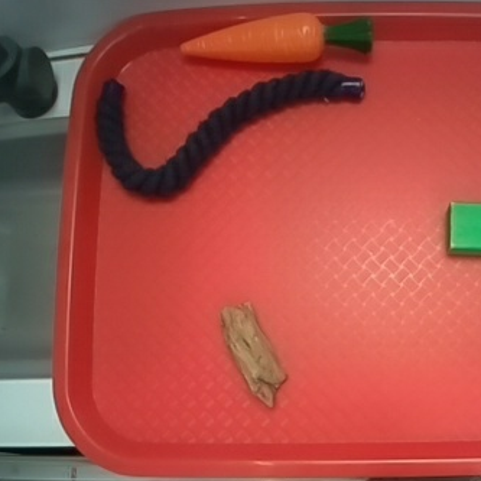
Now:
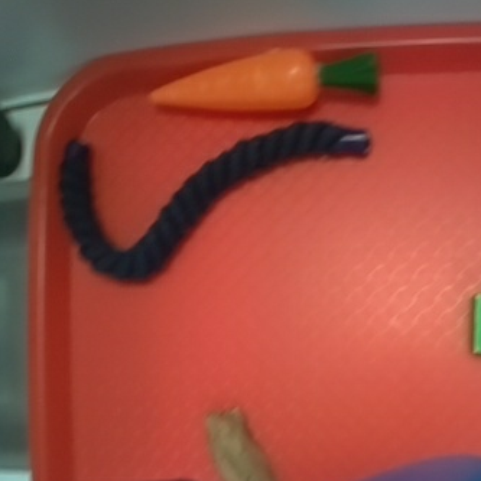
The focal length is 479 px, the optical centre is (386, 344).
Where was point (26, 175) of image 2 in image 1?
[63, 111]
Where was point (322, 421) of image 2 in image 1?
[323, 311]
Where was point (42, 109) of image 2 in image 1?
[78, 59]
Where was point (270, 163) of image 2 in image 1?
[282, 102]
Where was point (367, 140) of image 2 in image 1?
[362, 87]
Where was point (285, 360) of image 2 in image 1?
[291, 261]
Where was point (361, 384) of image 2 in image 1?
[356, 280]
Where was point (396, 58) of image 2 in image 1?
[385, 26]
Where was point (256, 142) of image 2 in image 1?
[272, 83]
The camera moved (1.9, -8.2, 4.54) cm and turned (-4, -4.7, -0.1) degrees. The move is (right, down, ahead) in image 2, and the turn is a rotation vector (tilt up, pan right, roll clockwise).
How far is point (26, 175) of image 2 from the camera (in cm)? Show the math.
Same point in image 1: (63, 111)
Lens distortion: too large to triangulate
Depth ≈ 27.5 cm
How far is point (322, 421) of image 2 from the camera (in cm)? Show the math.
Same point in image 1: (323, 311)
Lens distortion: small
Corrected for the turn = (323, 311) rotated by (4, 4.7, 0.1) degrees = (362, 277)
Parallax in y = 277 - 421 = -144 px
Pixels from centre = 277 - 344 = -67 px
Depth = (focal length · move down - pixels from centre · move ahead) / parallax = (479 · (-8.2) - (-67) · 4.54) / (-144) = (-3927.8 - (-304.18)) / (-144) = -3623.62 / (-144) = 25.2 cm
